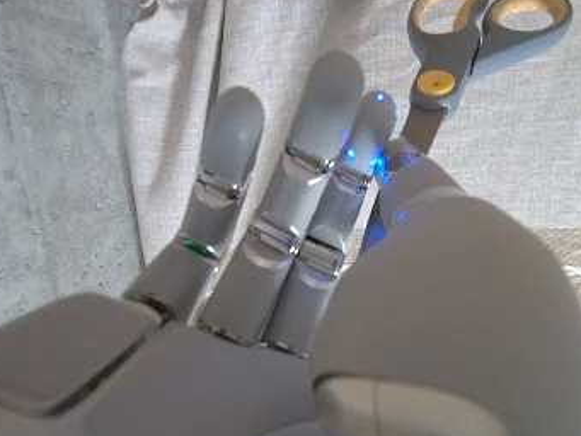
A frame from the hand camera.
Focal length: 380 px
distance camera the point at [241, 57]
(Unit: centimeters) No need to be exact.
Roughly 52 centimeters from the viewpoint.
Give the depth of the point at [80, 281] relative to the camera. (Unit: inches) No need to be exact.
Roughly 21 inches.
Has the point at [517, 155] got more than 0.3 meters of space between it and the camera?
yes
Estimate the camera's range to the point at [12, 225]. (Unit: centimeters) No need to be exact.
Looks like 44 centimeters.
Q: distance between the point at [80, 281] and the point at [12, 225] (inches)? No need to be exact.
Around 4 inches.
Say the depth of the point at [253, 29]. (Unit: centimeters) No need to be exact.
Depth: 51 centimeters.
